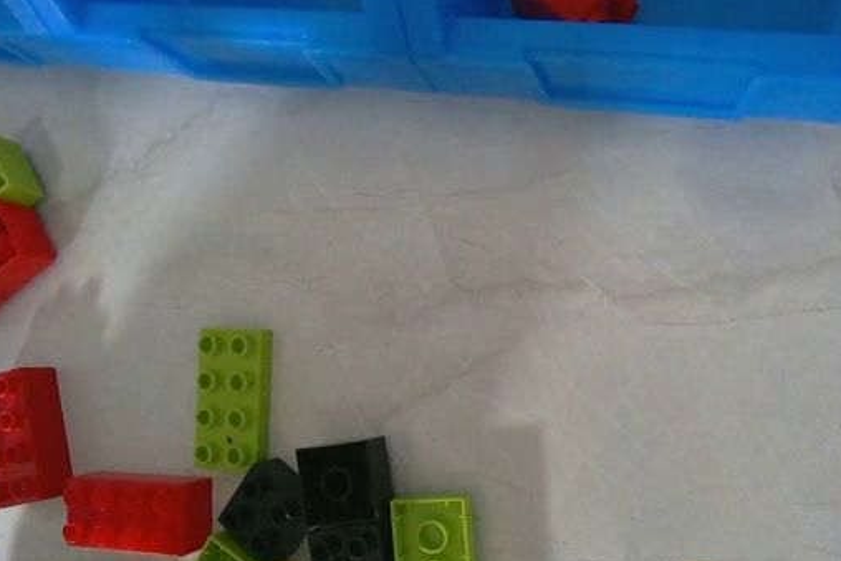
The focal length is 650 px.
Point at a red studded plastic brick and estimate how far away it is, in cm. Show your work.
Location: (19, 426)
Edges: (9, 371), (31, 502)
Size in the image = √((31 - 9)² + (502 - 371)²) = 133 px
Physical size ≈ 6.2 cm
Depth = focal length × physical size / size in the image = 650 × 6.2 / 133 = 30.3 cm
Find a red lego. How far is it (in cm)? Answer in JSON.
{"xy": [5, 247], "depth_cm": 30.6}
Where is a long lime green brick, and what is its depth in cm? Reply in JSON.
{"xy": [431, 528], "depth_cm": 26.3}
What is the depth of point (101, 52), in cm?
26.6
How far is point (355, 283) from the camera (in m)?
0.284
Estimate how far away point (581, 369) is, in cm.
25.9
